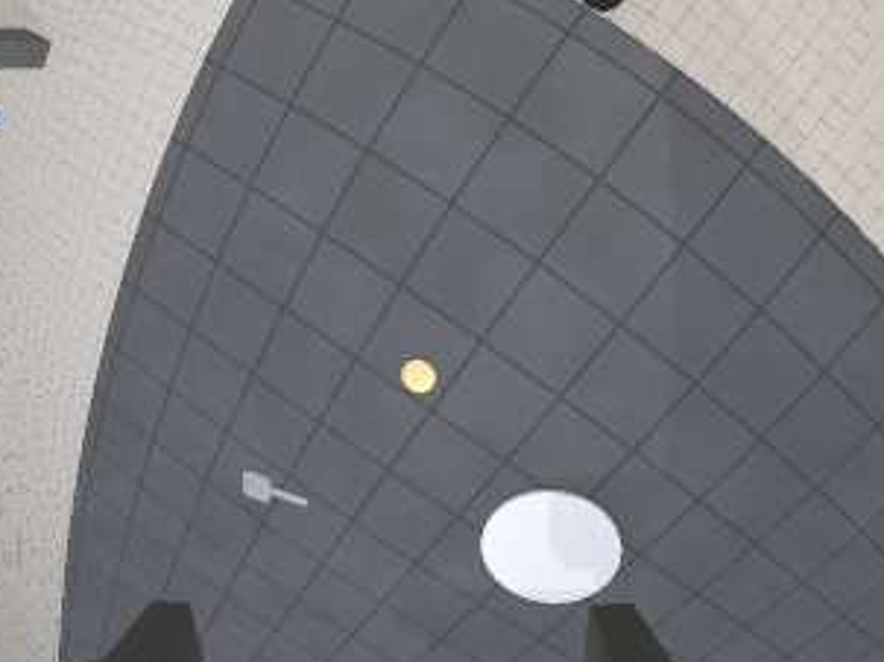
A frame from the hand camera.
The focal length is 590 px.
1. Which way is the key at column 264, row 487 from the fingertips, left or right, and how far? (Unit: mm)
Left: 112 mm.
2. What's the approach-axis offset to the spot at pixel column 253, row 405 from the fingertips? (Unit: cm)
27.8 cm.
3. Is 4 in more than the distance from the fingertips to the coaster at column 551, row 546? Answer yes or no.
No.
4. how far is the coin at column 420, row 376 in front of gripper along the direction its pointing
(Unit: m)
0.240 m.
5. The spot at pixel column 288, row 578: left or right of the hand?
Left.
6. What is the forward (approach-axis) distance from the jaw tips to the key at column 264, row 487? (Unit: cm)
28.6 cm.
